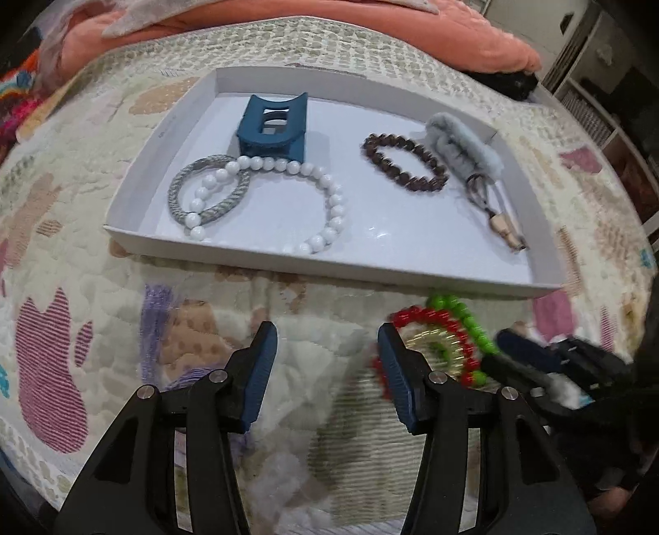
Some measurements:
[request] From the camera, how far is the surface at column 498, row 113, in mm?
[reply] 339 mm.
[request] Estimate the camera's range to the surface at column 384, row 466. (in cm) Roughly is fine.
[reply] 11 cm.
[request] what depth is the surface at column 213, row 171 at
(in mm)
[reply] 164 mm.
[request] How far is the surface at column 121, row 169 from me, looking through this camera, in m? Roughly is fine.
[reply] 0.16 m.
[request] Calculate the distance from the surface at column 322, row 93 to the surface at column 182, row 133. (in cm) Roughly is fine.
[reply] 15 cm.
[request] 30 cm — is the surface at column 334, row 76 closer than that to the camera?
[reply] Yes.
